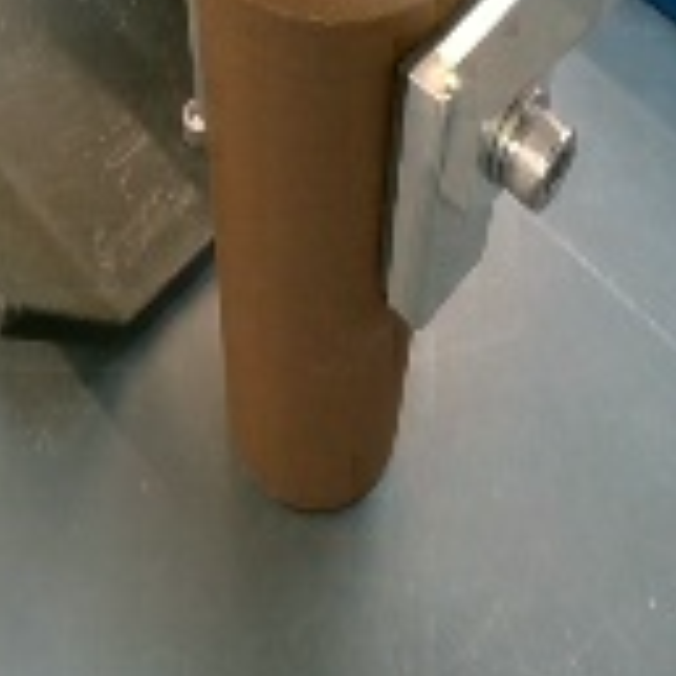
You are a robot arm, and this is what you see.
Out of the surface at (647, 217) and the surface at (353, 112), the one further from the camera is the surface at (647, 217).
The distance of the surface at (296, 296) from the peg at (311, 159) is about 1.0 inches.
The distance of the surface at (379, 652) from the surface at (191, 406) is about 2.4 inches.
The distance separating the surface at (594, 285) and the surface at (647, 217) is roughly 1.0 inches.
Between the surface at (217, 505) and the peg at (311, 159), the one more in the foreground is the peg at (311, 159).
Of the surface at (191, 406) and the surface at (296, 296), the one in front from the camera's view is the surface at (296, 296).
